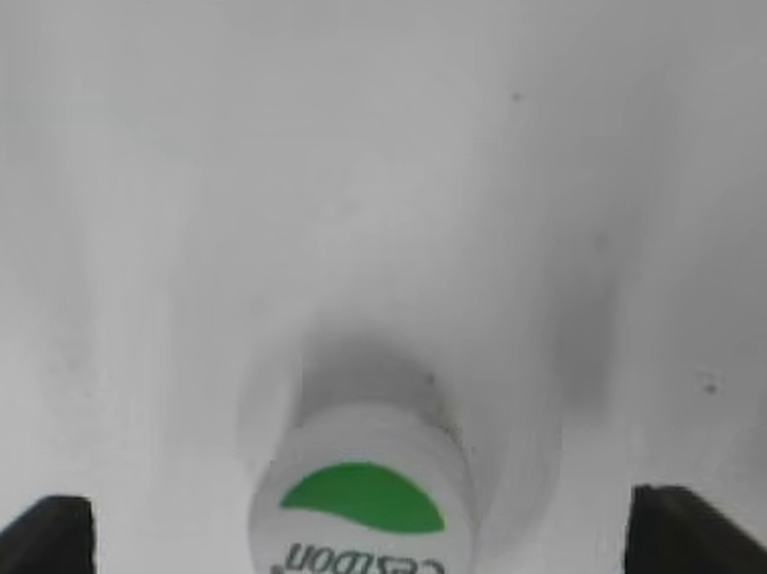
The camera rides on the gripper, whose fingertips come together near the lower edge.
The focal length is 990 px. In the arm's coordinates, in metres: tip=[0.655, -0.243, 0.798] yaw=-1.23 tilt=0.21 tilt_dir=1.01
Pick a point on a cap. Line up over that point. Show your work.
Cap: pixel (366, 524)
Spot straight below the gripper: (368, 541)
Error right in the picture ≈ 0.000 m
Error up in the picture ≈ 0.002 m
Picture right, in the arm's axes = (cos(yaw), sin(yaw)) = (cos(-1.23), sin(-1.23)) = (0.334, -0.942)
Picture up, in the arm's axes = (-sin(yaw), cos(yaw)) = (0.942, 0.334)
Move = error right * picture right + error up * picture up = 0.000 * (0.334, -0.942) + 0.002 * (0.942, 0.334) = (0.002, 0.001) m
Target = tip + move = (0.655, -0.243) + (0.002, 0.001) = (0.657, -0.242) m
Distance to move = sqrt(0.002^2 + 0.001^2) = 0.002 m
Lined up already (within 0.02 m)? 0.002 < 0.02, so yes
